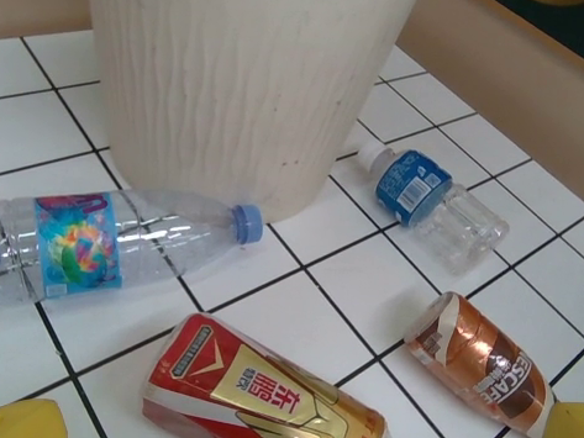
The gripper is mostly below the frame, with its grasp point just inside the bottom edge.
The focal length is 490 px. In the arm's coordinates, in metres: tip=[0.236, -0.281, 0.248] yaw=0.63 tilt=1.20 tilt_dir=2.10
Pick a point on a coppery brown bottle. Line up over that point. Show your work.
Coppery brown bottle: at (485, 363)
Where the gripper would land: below the image
Error right in the image ≈ 0.184 m
Error up in the image ≈ 0.132 m
Image right, in the arm's axes = (cos(yaw), sin(yaw)) = (cos(0.63), sin(0.63)) = (0.808, 0.589)
Image up, in the arm's axes = (-sin(yaw), cos(yaw)) = (-0.589, 0.808)
Move = error right × image right + error up × image up = 0.184 × (0.808, 0.589) + 0.132 × (-0.589, 0.808) = (0.071, 0.215) m
Goal = tip + move = (0.236, -0.281) + (0.071, 0.215) = (0.307, -0.066) m
Length of the move = √(0.071² + 0.215²) = 0.226 m
Lined up already (within 0.02 m)? 0.226 ≥ 0.02, so no
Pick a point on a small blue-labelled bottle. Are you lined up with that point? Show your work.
Small blue-labelled bottle: at (424, 190)
Where the gripper would land: below the image
Error right in the image ≈ 0.162 m
Error up in the image ≈ 0.300 m
Image right, in the arm's axes = (cos(yaw), sin(yaw)) = (cos(0.63), sin(0.63)) = (0.808, 0.589)
Image up, in the arm's axes = (-sin(yaw), cos(yaw)) = (-0.589, 0.808)
Move = error right × image right + error up × image up = 0.162 × (0.808, 0.589) + 0.300 × (-0.589, 0.808) = (-0.046, 0.338) m
Goal = tip + move = (0.236, -0.281) + (-0.046, 0.338) = (0.190, 0.057) m
Length of the move = √((-0.046)² + 0.338²) = 0.341 m
Lined up (within 0.02 m)? 0.341 ≥ 0.02, so no
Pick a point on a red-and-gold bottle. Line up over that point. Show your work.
Red-and-gold bottle: at (269, 412)
Where the gripper would land: below the image
Error right in the image ≈ 0.028 m
Error up in the image ≈ 0.075 m
Image right, in the arm's axes = (cos(yaw), sin(yaw)) = (cos(0.63), sin(0.63)) = (0.808, 0.589)
Image up, in the arm's axes = (-sin(yaw), cos(yaw)) = (-0.589, 0.808)
Move = error right × image right + error up × image up = 0.028 × (0.808, 0.589) + 0.075 × (-0.589, 0.808) = (-0.022, 0.077) m
Goal = tip + move = (0.236, -0.281) + (-0.022, 0.077) = (0.214, -0.204) m
Length of the move = √((-0.022)² + 0.077²) = 0.080 m
Lined up already (within 0.02 m)? 0.080 ≥ 0.02, so no
